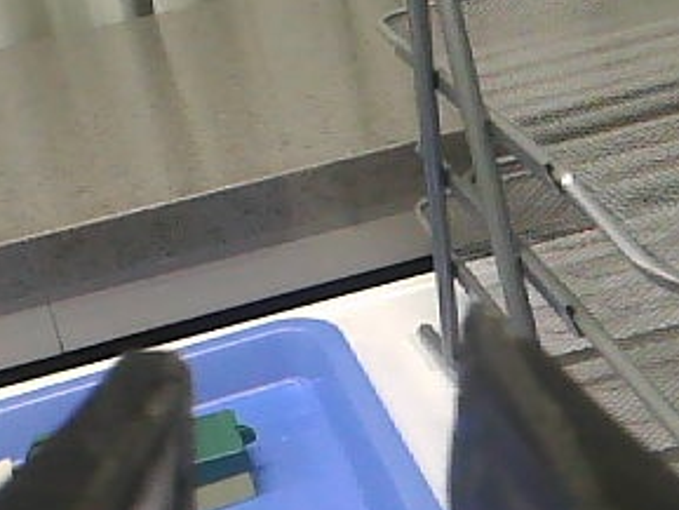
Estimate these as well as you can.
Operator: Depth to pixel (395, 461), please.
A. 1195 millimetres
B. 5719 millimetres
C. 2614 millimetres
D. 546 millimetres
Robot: D. 546 millimetres
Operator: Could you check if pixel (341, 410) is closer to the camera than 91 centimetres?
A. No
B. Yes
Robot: B. Yes
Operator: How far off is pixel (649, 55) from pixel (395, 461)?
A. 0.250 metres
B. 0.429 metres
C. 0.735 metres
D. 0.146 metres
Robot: A. 0.250 metres
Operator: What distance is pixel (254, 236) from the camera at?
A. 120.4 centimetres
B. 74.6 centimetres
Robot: B. 74.6 centimetres
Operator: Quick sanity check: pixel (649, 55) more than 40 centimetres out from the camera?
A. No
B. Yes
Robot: B. Yes
